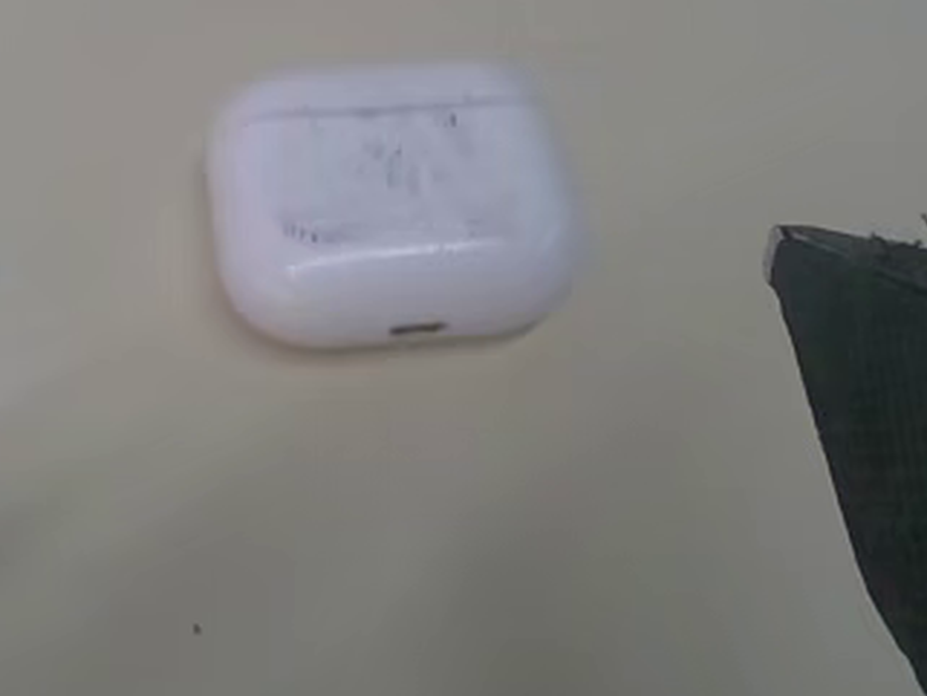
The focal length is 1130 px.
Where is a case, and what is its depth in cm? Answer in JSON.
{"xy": [391, 203], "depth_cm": 15.4}
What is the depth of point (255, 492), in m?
0.142
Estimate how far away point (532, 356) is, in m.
0.162
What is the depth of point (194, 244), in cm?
17.4
